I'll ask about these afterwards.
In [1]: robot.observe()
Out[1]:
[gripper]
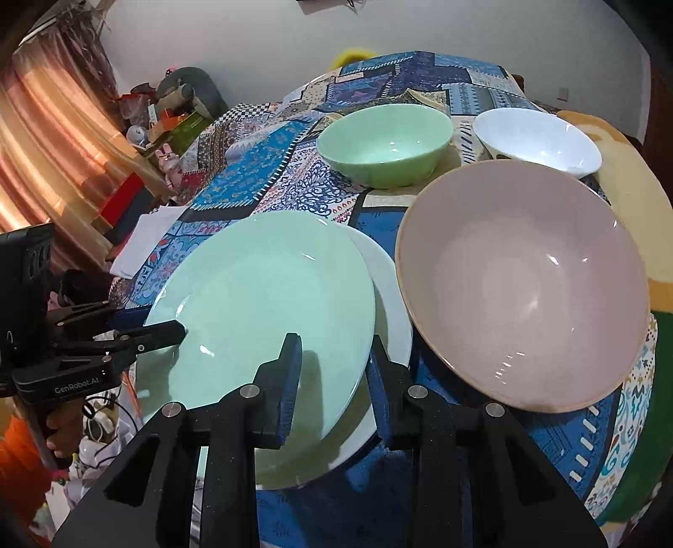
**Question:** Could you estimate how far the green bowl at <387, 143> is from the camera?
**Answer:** 28 centimetres.

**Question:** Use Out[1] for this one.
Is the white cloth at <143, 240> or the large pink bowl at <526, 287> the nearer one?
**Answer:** The large pink bowl.

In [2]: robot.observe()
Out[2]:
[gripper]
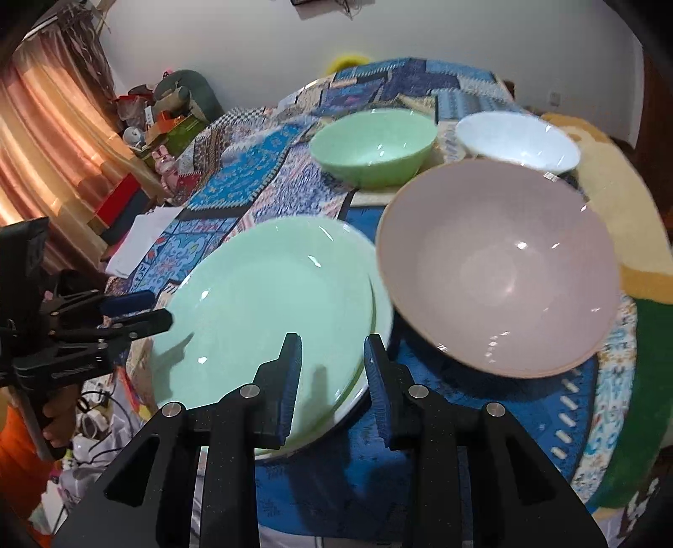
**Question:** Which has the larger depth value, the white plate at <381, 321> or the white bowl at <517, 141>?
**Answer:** The white bowl.

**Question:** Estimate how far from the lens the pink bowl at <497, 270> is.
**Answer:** 16 centimetres.

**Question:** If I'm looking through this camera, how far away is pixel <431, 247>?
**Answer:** 17 centimetres.

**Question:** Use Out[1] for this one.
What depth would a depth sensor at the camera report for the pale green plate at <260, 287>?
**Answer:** 17 centimetres.

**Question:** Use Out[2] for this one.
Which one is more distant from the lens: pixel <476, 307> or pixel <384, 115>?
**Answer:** Pixel <384, 115>.

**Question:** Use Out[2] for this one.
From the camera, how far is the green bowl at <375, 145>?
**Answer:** 30 centimetres.

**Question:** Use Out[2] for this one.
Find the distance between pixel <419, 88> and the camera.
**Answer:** 43 centimetres.

